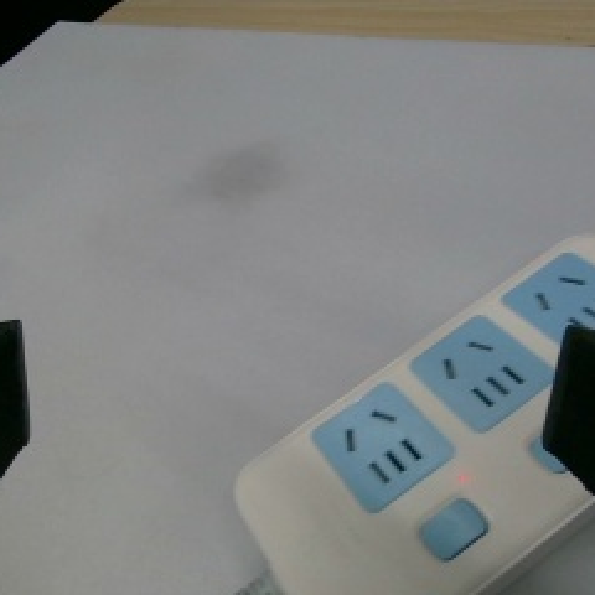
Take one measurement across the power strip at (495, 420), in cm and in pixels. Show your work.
Real size ≈ 7.0 cm
Opposite edges: (433, 334), (572, 528)
Size in the image = √((572 - 433)² + (528 - 334)²) = 239 px
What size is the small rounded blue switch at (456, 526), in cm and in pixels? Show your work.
Real size ≈ 1.7 cm
Opposite edges: (430, 547), (477, 510)
Size in the image = √((477 - 430)² + (547 - 510)²) = 60 px
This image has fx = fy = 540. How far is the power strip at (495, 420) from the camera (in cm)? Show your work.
Distance = focal length · real size / size in the image = 540 · 7.0 / 239 = 15.8 cm
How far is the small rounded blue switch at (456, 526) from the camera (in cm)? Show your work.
Distance = focal length · real size / size in the image = 540 · 1.7 / 60 = 15.3 cm
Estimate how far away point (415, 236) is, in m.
0.26
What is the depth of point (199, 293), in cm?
28.3
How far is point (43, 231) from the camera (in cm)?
36.8
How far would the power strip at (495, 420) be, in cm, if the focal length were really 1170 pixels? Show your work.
Distance = focal length · real size / size in the image = 1170 · 7.0 / 239 = 34.3 cm
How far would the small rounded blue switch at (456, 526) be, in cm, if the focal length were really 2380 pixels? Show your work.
Distance = focal length · real size / size in the image = 2380 · 1.7 / 60 = 67.4 cm
